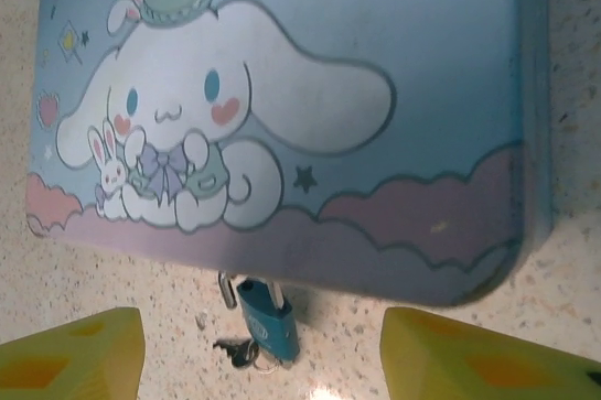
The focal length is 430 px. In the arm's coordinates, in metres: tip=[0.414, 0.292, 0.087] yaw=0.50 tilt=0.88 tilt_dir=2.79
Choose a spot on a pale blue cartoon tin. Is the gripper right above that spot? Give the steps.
Pale blue cartoon tin: at (342, 64)
Going straight down, the gripper lands at: (269, 326)
Error right in the image ~ 0.023 m
Error up in the image ~ 0.054 m
Image right, in the arm's axes = (cos(yaw), sin(yaw)) = (cos(0.50), sin(0.50)) = (0.878, 0.479)
Image up, in the arm's axes = (-sin(yaw), cos(yaw)) = (-0.479, 0.878)
Move = error right * image right + error up * image up = 0.023 * (0.878, 0.479) + 0.054 * (-0.479, 0.878) = (-0.006, 0.058) m
Target = tip + move = (0.414, 0.292) + (-0.006, 0.058) = (0.408, 0.350) m
Length of the move = sqrt((-0.006)**2 + 0.058**2) = 0.058 m
Lined up (within 0.02 m)? 0.058 >= 0.02, so no
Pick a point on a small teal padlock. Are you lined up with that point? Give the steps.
Small teal padlock: at (270, 320)
Going straight down, the gripper lands at: (269, 326)
Error right in the image ~ -0.035 m
Error up in the image ~ -0.009 m
Image right, in the arm's axes = (cos(yaw), sin(yaw)) = (cos(0.50), sin(0.50)) = (0.878, 0.479)
Image up, in the arm's axes = (-sin(yaw), cos(yaw)) = (-0.479, 0.878)
Move = error right * image right + error up * image up = -0.035 * (0.878, 0.479) + (-0.009) * (-0.479, 0.878) = (-0.026, -0.025) m
Target = tip + move = (0.414, 0.292) + (-0.026, -0.025) = (0.388, 0.267) m
Length of the move = sqrt((-0.026)**2 + (-0.025)**2) = 0.036 m
Lined up (within 0.02 m)? 0.036 >= 0.02, so no
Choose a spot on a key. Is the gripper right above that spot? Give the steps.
Key: at (236, 349)
Going straight down, the gripper lands at: (269, 326)
Error right in the image ~ -0.070 m
Error up in the image ~ -0.028 m
Image right, in the arm's axes = (cos(yaw), sin(yaw)) = (cos(0.50), sin(0.50)) = (0.878, 0.479)
Image up, in the arm's axes = (-sin(yaw), cos(yaw)) = (-0.479, 0.878)
Move = error right * image right + error up * image up = -0.070 * (0.878, 0.479) + (-0.028) * (-0.479, 0.878) = (-0.048, -0.058) m
Target = tip + move = (0.414, 0.292) + (-0.048, -0.058) = (0.366, 0.234) m
Length of the move = sqrt((-0.048)**2 + (-0.058)**2) = 0.075 m
Lined up (within 0.02 m)? 0.075 >= 0.02, so no
